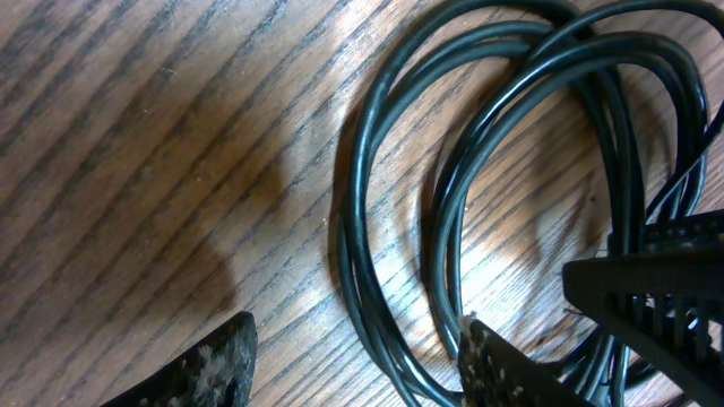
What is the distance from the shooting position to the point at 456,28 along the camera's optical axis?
0.098 metres

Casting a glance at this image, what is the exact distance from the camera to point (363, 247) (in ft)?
0.345

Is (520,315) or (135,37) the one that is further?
(520,315)

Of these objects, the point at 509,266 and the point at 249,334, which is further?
the point at 509,266

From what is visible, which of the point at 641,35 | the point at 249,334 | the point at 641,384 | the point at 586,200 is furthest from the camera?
the point at 641,384

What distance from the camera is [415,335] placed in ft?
0.426

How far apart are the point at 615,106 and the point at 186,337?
15.2 centimetres

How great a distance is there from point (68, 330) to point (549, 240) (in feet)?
0.496

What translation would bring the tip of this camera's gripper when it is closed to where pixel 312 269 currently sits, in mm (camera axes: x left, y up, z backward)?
(14, 15, -12)

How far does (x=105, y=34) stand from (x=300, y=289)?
77 mm

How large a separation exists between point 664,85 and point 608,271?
70 mm

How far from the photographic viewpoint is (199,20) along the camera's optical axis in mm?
78

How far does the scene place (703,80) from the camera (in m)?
0.136

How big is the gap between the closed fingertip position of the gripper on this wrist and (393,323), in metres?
0.026

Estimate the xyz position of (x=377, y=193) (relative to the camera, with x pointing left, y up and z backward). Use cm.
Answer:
(-0.4, 0.3, -10.6)

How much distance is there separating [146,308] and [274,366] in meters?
0.042

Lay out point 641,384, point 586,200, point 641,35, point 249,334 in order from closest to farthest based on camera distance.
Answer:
1. point 249,334
2. point 641,35
3. point 586,200
4. point 641,384

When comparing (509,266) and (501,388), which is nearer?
(501,388)

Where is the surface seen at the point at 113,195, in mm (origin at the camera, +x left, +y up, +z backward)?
(57, 2, -84)

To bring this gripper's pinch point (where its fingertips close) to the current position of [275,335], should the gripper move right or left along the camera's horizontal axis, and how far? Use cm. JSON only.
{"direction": "left", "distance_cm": 2.5}

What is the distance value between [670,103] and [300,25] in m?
0.137

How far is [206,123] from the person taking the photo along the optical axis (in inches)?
3.37

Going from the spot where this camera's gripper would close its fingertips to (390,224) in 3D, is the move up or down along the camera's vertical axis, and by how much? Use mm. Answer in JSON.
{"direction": "up", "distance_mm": 28}

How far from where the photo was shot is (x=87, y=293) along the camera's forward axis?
0.291 ft

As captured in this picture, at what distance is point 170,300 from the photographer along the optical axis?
96 millimetres

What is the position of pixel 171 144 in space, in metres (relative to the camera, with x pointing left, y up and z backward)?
(0.044, 0.014, -0.084)

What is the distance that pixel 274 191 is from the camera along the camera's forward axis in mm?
96
